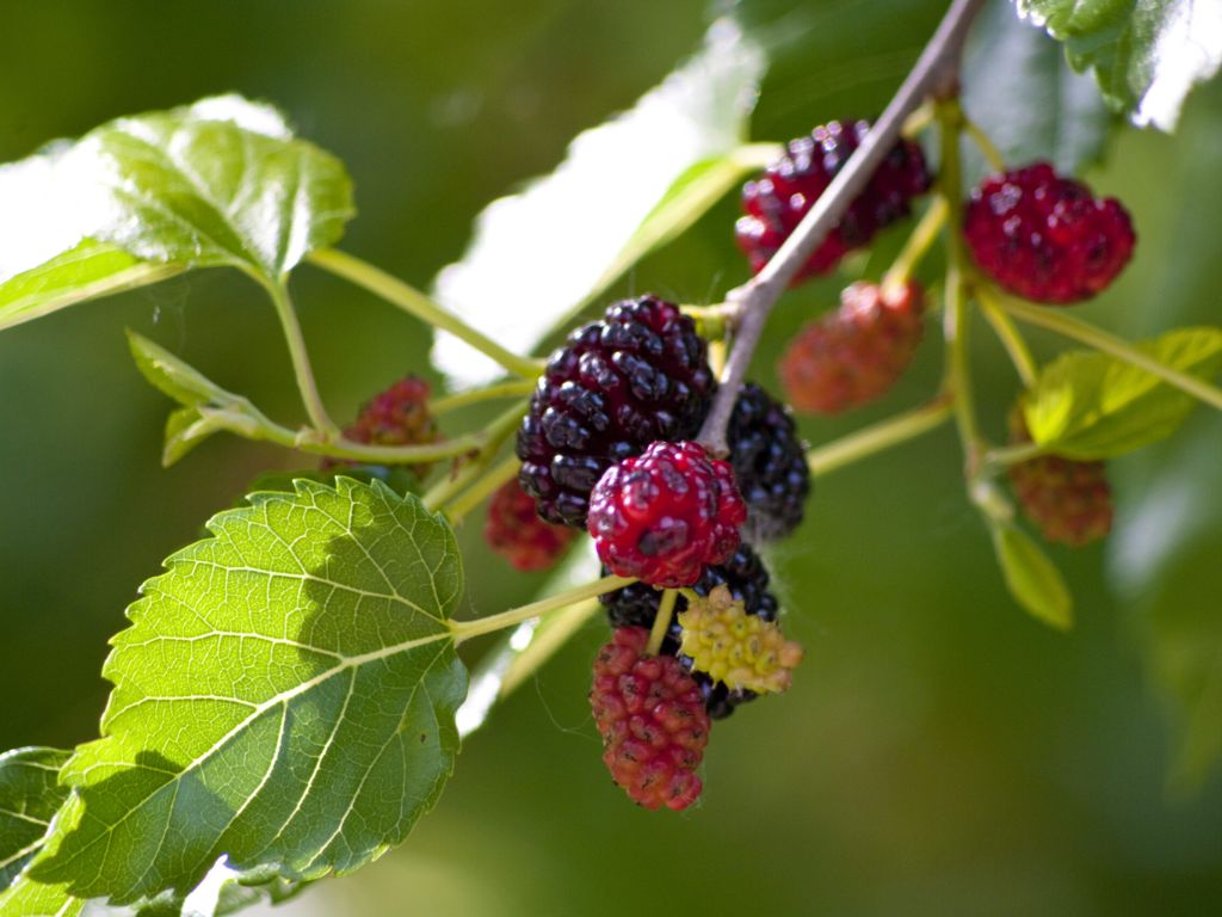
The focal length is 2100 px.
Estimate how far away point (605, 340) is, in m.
0.190
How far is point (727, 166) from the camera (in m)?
0.266
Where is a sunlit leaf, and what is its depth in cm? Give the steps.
Location: (271, 702)
Endpoints: (92, 897), (437, 518)
Span in pixels = sqrt((437 - 92)^2 + (897 - 518)^2) = 513 px
Physical span ≈ 4.3 cm
Distance = focal length * physical span / span in pixels = 2100 * 4.3 / 513 = 17.6 cm
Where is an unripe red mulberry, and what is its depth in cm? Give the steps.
Location: (810, 183)
Endpoints: (736, 232), (923, 155)
Span in pixels = sqrt((923 - 736)^2 + (232 - 155)^2) = 202 px
Physical span ≈ 2.3 cm
Distance = focal length * physical span / span in pixels = 2100 * 2.3 / 202 = 23.9 cm
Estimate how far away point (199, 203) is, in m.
0.215
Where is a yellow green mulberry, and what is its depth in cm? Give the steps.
Location: (736, 645)
Endpoints: (683, 611), (791, 678)
Span in pixels = sqrt((791 - 683)^2 + (678 - 611)^2) = 127 px
Physical span ≈ 1.0 cm
Distance = focal length * physical span / span in pixels = 2100 * 1.0 / 127 = 16.5 cm
